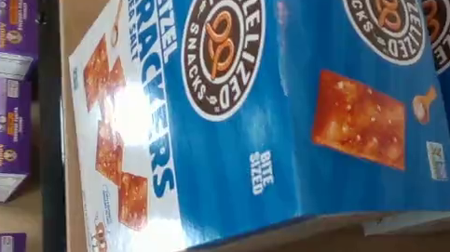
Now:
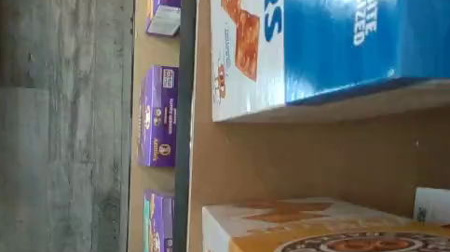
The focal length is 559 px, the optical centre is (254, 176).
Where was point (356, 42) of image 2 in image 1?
[255, 192]
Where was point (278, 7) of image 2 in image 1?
[167, 169]
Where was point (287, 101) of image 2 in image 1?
[188, 247]
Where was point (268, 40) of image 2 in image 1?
[159, 196]
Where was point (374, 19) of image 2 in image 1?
[270, 174]
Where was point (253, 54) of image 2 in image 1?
[142, 209]
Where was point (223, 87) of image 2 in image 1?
[103, 244]
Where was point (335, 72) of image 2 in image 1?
[239, 217]
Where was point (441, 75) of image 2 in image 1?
[331, 211]
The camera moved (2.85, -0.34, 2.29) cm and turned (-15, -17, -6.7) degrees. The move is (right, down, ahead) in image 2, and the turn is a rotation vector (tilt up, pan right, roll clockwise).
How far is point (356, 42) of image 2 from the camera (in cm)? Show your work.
In image 1: (255, 192)
Lens distortion: small
Without the rotation = (255, 192) rotated by (15, 17, 6.7) degrees = (436, 50)
Disparity in x = 436 - 356 = 80 px
Pixels from centre = 436 - 254 = 182 px
Depth = (focal length · move right - pixels from centre · move ahead) / disparity = (559 · 2.85 - 182 · 2.29) / 80 = (1593.15 - 416.78) / 80 = 1176.37 / 80 = 14.7 cm
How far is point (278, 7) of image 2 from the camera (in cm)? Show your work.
In image 1: (167, 169)
Lens distortion: small
Without the rotation = (167, 169) rotated by (15, 17, 6.7) degrees = (345, 17)
Disparity in x = 345 - 278 = 67 px
Pixels from centre = 345 - 254 = 91 px
Depth = (focal length · move right - pixels from centre · move ahead) / disparity = (559 · 2.85 - 91 · 2.29) / 67 = (1593.15 - 208.39) / 67 = 1384.76 / 67 = 20.7 cm
